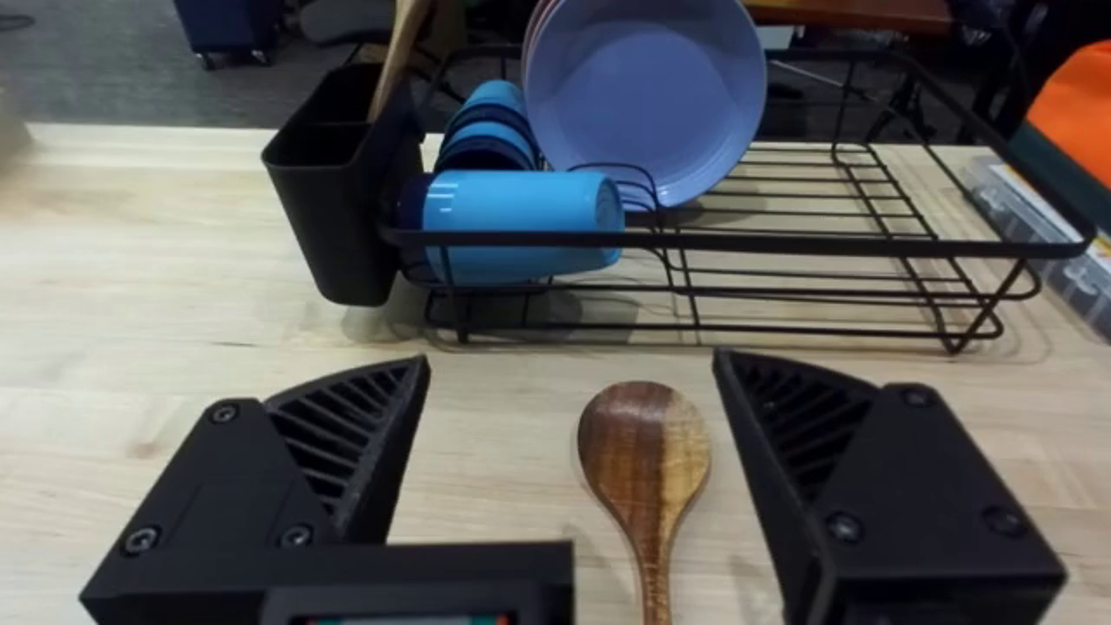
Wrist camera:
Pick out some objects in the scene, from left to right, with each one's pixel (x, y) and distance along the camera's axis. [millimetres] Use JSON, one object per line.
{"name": "black utensil holder", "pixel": [332, 171], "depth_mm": 327}
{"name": "wooden spoon", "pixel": [412, 23], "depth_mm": 429}
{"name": "blue cup", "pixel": [455, 200], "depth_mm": 373}
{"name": "blue cup", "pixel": [492, 131], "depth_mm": 439}
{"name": "wooden spoon", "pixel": [644, 448], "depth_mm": 335}
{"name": "blue plate", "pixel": [672, 89], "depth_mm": 487}
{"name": "black dish rack", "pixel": [842, 217], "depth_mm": 535}
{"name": "orange and black bag", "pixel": [1064, 134], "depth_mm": 527}
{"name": "clear plastic box", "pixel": [1084, 283], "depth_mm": 429}

